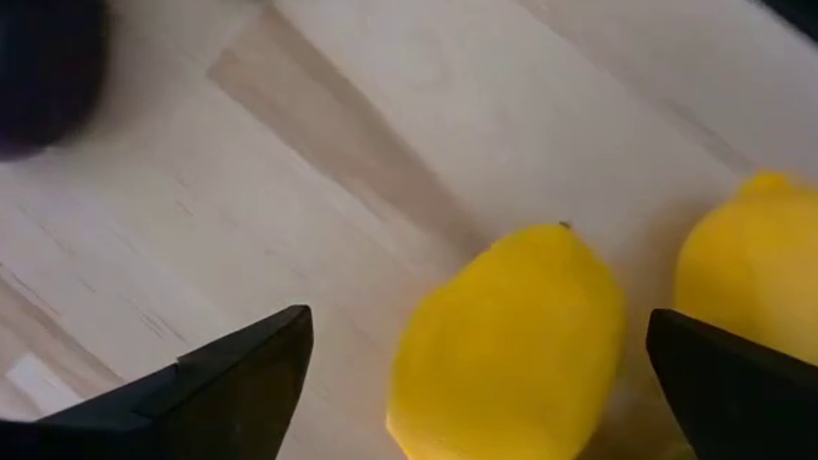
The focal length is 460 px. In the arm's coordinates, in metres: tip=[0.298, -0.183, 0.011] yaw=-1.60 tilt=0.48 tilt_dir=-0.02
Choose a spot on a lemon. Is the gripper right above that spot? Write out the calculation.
Lemon: pixel (505, 363)
Spot straight below the gripper: (491, 330)
Error right in the image ≈ 0.002 m
Error up in the image ≈ -0.006 m
Image right, in the arm's axes = (cos(yaw), sin(yaw)) = (cos(-1.60), sin(-1.60)) = (-0.029, -1.000)
Image up, in the arm's axes = (-sin(yaw), cos(yaw)) = (1.000, -0.029)
Move = error right * image right + error up * image up = 0.002 * (-0.029, -1.000) + (-0.006) * (1.000, -0.029) = (-0.006, -0.002) m
Goal = tip + move = (0.298, -0.183) + (-0.006, -0.002) = (0.292, -0.185) m
Length of the move = sqrt((-0.006)^2 + (-0.002)^2) = 0.006 m
Lined up (within 0.02 m)? 0.006 < 0.02, so yes
